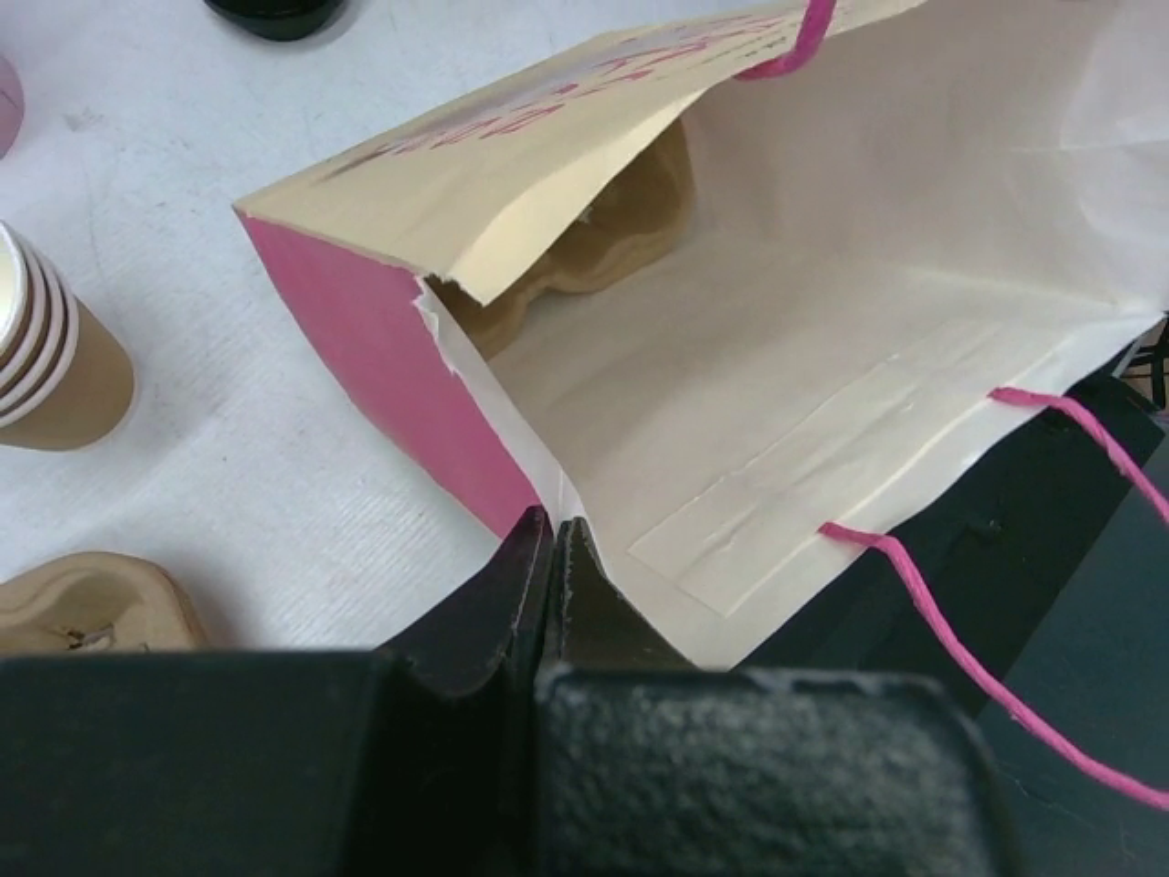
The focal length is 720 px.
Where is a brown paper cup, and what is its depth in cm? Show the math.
Pixel: (92, 397)
Endpoints: (45, 450), (113, 337)
Size in pixels = √((113 - 45)² + (450 - 337)²) = 132 px
Actual size ≈ 5.9 cm
Distance = focal length · actual size / size in pixels = 720 · 5.9 / 132 = 32.2 cm
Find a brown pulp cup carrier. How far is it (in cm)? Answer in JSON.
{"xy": [640, 214], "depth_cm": 36.9}
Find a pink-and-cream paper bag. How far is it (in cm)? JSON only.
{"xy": [926, 227], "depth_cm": 27.3}
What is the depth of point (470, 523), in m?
0.38
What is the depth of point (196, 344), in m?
0.38
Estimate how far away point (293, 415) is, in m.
0.38
